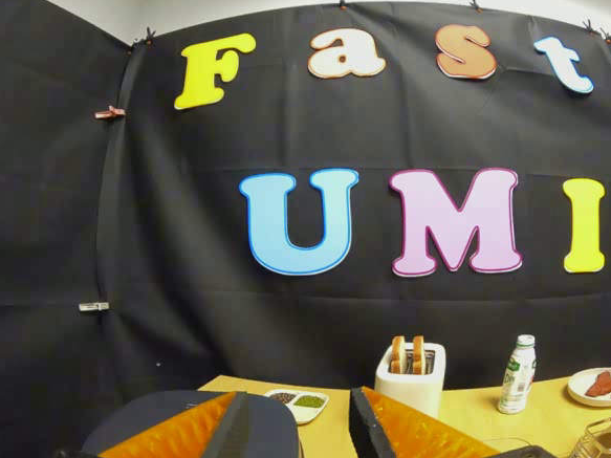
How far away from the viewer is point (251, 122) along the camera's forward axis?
948mm

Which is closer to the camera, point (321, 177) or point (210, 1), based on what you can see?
point (321, 177)

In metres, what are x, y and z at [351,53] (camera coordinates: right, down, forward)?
(0.145, -0.623, 0.911)

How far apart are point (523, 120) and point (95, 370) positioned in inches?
62.14

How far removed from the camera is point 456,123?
0.82m

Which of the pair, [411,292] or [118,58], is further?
[118,58]

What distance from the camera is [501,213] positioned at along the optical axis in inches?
30.60

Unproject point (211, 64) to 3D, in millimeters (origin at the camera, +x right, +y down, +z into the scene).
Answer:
(-318, -640, 985)

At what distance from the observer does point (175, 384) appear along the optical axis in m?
0.92

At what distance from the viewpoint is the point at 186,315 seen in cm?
92.2

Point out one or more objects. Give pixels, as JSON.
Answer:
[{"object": "wire chopstick holder", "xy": [597, 455]}]

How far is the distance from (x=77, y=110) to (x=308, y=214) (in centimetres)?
86.6

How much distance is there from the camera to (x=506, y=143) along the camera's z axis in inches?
30.90

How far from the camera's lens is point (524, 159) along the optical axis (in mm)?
771

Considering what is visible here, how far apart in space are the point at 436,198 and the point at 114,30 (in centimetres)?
142.4

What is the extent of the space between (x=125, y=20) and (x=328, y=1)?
87.7cm

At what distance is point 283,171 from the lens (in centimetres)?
91.5
